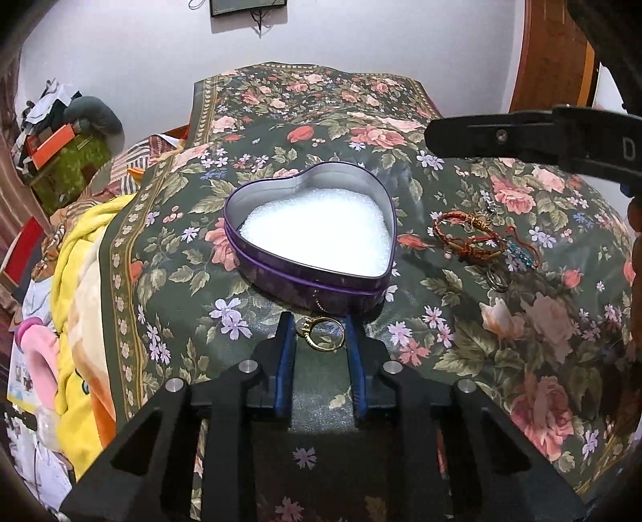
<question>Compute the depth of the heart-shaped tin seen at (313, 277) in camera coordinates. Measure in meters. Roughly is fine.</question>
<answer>0.11</answer>
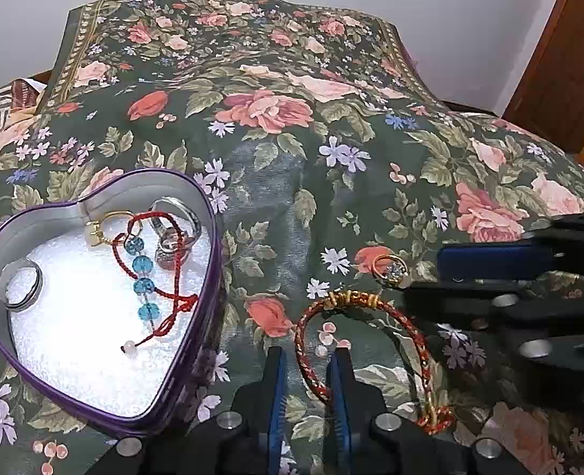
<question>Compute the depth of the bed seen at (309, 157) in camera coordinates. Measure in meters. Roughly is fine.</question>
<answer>0.17</answer>
